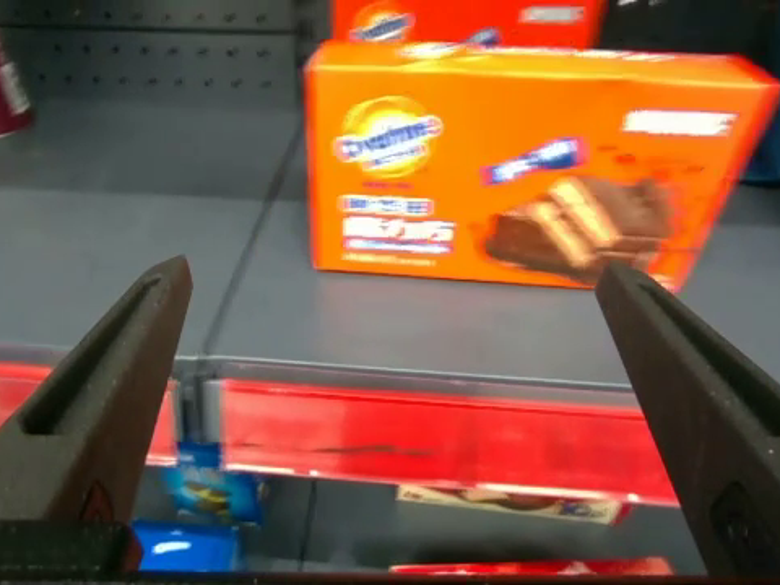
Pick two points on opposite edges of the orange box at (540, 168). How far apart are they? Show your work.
True span ≈ 11.2 cm
Opposite edges: (536, 283), (546, 50)
Span in pixels = √((546 - 536)² + (283 - 50)²) = 233 px
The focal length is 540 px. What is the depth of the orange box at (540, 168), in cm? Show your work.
Distance from the camera = focal length · true span / span in pixels = 540 · 11.2 / 233 = 26.0 cm
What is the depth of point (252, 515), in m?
0.594
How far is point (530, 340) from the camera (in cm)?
24.7
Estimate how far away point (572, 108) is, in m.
0.229
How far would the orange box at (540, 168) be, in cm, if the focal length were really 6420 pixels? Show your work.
Distance from the camera = focal length · true span / span in pixels = 6420 · 11.2 / 233 = 308.6 cm
